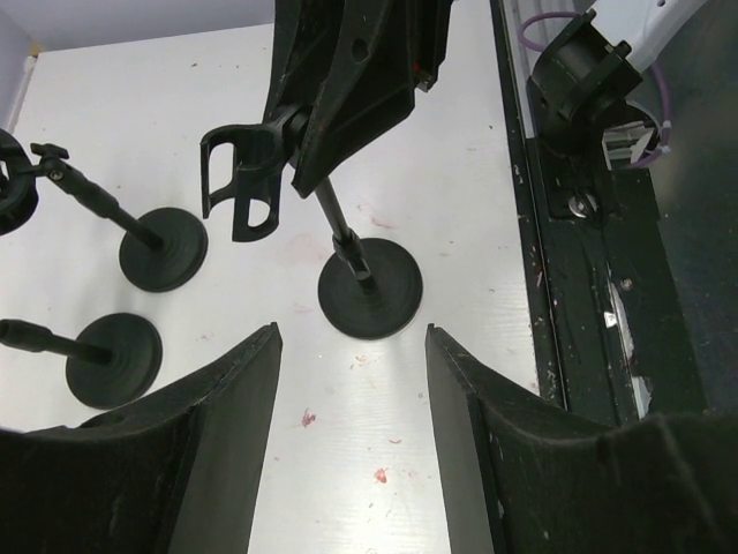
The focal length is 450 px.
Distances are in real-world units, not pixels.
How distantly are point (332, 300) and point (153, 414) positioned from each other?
419mm

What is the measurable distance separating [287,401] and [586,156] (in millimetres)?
430

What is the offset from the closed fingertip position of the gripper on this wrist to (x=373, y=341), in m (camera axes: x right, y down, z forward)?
(0.007, 0.044, 0.336)

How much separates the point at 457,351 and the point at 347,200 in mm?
449

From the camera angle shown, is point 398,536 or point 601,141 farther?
point 601,141

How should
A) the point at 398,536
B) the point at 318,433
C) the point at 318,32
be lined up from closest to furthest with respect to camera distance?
the point at 318,32 → the point at 398,536 → the point at 318,433

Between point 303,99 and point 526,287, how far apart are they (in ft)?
1.111

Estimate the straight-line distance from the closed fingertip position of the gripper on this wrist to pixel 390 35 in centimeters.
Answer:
13.5

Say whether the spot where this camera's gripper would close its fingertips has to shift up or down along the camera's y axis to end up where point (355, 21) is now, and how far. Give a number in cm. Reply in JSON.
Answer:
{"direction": "up", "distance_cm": 12.4}

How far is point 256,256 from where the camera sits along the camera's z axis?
539 millimetres

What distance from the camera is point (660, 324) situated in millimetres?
448

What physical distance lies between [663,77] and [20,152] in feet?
2.264

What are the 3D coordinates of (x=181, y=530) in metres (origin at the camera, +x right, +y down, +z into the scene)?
(-0.032, 0.041, 0.074)

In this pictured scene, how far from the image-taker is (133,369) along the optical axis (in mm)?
495

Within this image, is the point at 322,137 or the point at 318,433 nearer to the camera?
the point at 322,137

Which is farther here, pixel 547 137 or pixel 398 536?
pixel 547 137

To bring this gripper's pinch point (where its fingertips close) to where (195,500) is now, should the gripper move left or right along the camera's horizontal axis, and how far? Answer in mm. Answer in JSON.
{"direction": "left", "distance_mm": 25}

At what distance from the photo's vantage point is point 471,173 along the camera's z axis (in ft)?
1.766

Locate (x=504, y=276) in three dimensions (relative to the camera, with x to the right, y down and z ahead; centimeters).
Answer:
(14.4, -0.7, 49.0)

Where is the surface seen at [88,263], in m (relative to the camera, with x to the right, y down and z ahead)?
(-0.361, -0.024, 0.570)

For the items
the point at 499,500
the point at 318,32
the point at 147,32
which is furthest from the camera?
the point at 147,32

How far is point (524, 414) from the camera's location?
78 millimetres

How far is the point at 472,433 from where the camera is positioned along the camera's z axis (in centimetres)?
8.2

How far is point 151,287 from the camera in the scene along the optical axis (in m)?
0.533

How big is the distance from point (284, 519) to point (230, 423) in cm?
39.8

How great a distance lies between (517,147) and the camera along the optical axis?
54.2 centimetres

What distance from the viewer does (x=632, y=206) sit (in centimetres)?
49.4
